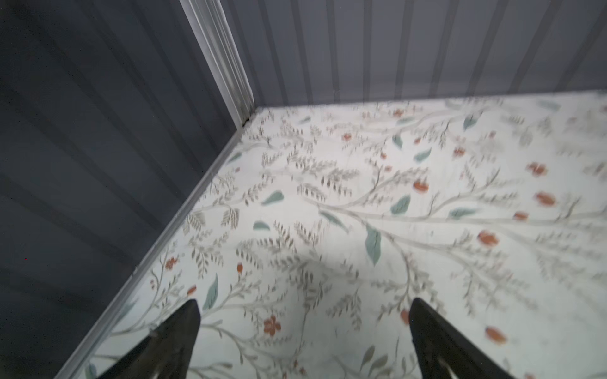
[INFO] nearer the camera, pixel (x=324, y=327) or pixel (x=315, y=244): Pixel (x=324, y=327).
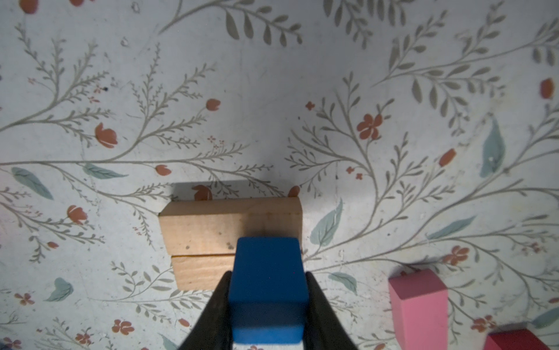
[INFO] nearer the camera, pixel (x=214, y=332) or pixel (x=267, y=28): Pixel (x=214, y=332).
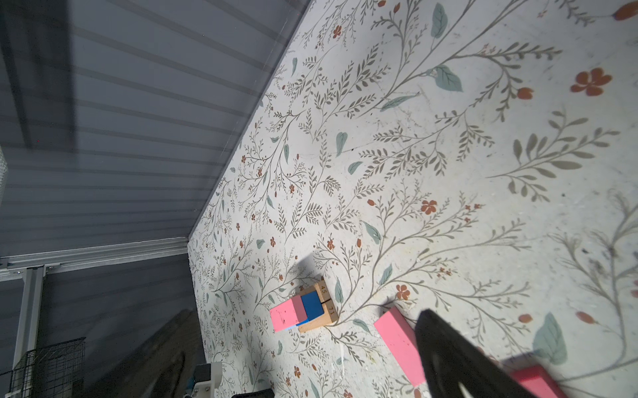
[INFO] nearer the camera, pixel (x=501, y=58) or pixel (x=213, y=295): Pixel (x=501, y=58).
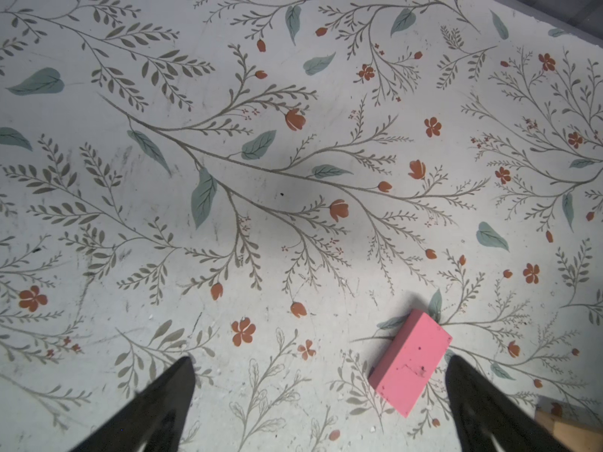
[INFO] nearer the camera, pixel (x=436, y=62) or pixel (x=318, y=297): Pixel (x=318, y=297).
